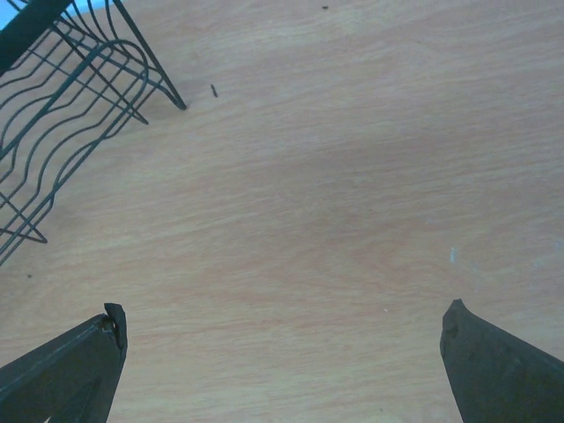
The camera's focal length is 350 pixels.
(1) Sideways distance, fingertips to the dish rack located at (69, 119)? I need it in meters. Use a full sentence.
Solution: Centering the tool tip on the dish rack located at (69, 119) calls for a sideways translation of 0.230 m to the left.
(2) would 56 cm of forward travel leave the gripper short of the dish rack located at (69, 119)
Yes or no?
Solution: no
